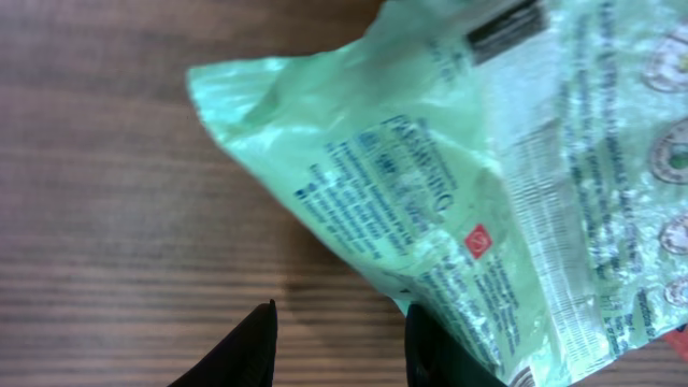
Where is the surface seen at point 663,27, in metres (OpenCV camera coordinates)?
(0.062, -0.032, 0.067)

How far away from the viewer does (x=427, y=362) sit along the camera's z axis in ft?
0.236

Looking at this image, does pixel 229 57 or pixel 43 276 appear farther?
pixel 43 276

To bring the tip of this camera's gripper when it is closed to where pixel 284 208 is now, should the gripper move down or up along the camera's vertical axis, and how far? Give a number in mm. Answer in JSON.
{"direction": "up", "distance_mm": 31}

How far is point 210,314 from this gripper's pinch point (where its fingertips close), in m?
0.042

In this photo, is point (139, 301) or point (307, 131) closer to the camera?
point (307, 131)

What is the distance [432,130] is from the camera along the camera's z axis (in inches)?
2.57

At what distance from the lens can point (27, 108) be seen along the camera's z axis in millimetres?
72

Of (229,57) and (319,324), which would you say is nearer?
(229,57)

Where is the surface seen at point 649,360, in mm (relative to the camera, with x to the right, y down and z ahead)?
(129, 70, 145)

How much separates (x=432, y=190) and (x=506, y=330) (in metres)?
0.042

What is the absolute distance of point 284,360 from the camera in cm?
12.2

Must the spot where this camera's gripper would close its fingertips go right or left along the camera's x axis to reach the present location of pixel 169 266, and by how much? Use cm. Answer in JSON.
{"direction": "left", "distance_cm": 4.7}

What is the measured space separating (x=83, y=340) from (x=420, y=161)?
0.117m

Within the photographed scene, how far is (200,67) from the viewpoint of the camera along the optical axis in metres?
0.069

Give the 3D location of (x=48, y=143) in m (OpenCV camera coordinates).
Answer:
(-0.064, -0.011, 0.076)

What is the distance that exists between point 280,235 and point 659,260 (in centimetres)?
9.5

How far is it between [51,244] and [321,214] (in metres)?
0.075

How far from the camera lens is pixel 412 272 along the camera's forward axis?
0.239 feet

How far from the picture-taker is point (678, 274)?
87mm

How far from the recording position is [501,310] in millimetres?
80

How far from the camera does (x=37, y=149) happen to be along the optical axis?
7.7 cm

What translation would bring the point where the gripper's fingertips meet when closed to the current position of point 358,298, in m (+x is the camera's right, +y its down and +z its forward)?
(0.006, -0.002, 0.015)

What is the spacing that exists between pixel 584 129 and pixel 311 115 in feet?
0.186
